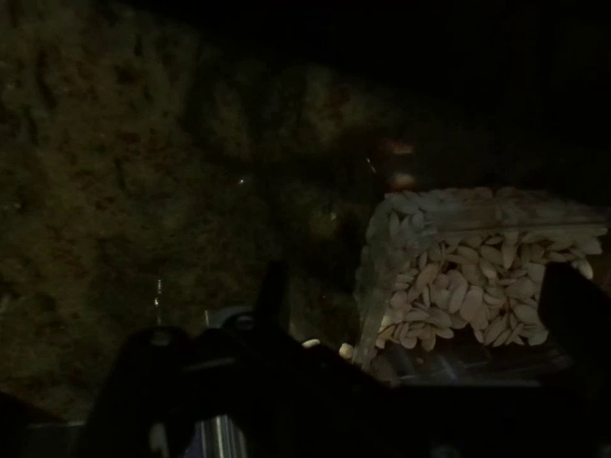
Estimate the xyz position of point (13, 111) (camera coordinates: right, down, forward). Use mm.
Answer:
(-127, -52, 210)

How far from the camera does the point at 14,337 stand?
28.4 centimetres

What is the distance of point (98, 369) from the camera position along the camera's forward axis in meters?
0.316

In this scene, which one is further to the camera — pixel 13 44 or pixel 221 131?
pixel 221 131

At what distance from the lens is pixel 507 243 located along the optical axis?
27.8cm

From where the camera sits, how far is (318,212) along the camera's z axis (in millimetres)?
286

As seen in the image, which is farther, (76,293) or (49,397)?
(49,397)

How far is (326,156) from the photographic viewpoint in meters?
0.263

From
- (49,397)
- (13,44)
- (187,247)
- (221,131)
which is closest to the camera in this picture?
(13,44)

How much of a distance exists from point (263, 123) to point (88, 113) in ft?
0.266

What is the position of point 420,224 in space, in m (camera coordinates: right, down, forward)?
(0.063, -0.002, 0.253)

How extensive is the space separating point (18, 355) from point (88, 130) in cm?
16.1

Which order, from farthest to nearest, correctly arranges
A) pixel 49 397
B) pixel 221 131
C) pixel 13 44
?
pixel 49 397 > pixel 221 131 > pixel 13 44

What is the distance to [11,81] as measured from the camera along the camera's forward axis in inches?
7.99

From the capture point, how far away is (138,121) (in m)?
0.226

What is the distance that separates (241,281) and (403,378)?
0.397 feet

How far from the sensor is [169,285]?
0.952ft

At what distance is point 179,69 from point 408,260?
0.151 metres

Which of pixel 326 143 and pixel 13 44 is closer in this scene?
pixel 13 44

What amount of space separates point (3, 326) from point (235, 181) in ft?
0.524

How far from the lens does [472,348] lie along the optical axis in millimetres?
316

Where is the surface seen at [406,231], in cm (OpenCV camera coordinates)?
(5.6, 0.1, 25.4)

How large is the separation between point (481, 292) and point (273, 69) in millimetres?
187
